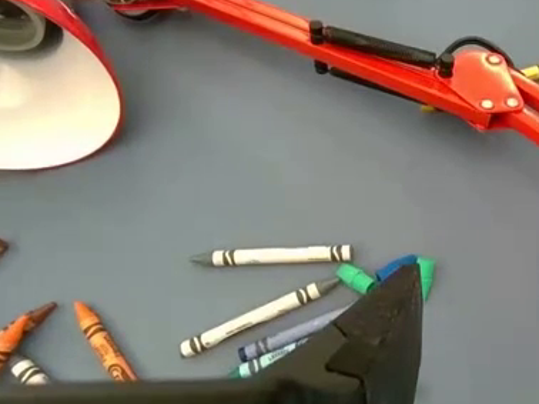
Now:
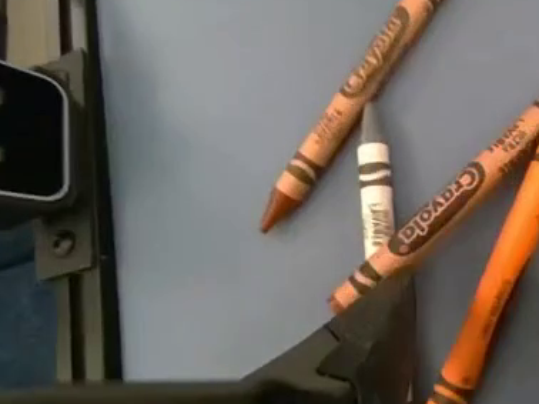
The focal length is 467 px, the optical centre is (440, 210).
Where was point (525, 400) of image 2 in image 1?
out of view
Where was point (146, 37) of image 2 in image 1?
out of view
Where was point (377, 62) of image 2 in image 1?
out of view
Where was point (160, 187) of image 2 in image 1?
out of view
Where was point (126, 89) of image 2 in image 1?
out of view
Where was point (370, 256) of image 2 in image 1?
out of view
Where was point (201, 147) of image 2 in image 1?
out of view
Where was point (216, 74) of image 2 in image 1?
out of view
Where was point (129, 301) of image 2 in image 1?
out of view
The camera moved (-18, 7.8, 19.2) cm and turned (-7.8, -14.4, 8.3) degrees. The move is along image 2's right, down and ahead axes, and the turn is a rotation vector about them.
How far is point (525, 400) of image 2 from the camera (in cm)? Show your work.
Same point in image 1: out of view, so can't triangulate
Depth: about 11.0 cm
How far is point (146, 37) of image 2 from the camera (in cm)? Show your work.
Same point in image 1: out of view, so can't triangulate
Depth: about 16.5 cm
